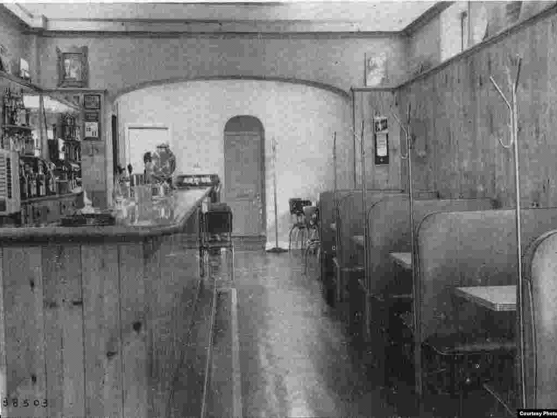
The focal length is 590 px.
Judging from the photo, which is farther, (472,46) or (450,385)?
(472,46)

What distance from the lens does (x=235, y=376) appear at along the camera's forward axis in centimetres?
381

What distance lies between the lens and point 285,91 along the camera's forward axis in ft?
36.8

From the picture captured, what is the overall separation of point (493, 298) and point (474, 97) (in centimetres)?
440

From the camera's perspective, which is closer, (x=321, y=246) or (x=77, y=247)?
(x=77, y=247)

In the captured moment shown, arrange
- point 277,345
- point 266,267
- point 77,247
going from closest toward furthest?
point 77,247 < point 277,345 < point 266,267

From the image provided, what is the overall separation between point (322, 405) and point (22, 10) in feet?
24.0

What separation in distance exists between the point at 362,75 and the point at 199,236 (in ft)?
13.9

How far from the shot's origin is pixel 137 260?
262cm

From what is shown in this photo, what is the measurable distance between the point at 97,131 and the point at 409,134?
679cm

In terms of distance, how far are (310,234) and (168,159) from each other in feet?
17.7

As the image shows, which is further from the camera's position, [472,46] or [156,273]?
[472,46]

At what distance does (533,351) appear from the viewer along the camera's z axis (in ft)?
6.09

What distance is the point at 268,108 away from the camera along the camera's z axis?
11.2m

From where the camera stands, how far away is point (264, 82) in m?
11.4

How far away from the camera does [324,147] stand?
36.4 ft

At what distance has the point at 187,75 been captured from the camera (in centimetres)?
910

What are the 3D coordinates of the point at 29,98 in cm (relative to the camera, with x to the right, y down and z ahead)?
(-333, -148, 797)

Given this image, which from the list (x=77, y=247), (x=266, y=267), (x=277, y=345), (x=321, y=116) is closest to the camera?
(x=77, y=247)

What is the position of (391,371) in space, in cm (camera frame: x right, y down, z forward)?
(73, 105, 383)

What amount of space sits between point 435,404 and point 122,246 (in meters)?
1.92

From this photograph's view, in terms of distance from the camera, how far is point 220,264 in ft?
27.8

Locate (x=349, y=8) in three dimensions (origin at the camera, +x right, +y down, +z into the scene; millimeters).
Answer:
(1052, -2962, 8780)
